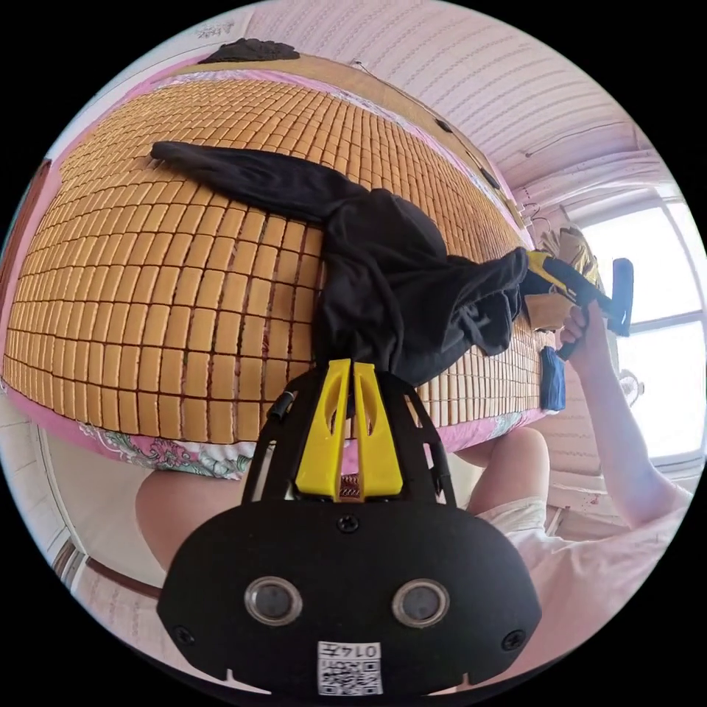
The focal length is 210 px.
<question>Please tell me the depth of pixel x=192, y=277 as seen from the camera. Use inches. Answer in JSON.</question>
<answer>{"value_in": 5.7}</answer>
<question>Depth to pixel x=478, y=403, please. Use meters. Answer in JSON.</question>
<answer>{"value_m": 0.332}</answer>
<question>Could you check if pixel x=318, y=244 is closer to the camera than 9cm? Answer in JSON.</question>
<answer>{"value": false}</answer>
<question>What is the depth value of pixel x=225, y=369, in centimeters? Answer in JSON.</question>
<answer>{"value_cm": 15.6}</answer>
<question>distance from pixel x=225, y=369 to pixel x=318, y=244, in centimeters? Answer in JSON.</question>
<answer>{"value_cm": 16.4}</answer>
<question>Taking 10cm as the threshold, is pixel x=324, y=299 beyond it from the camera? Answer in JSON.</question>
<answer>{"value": true}</answer>
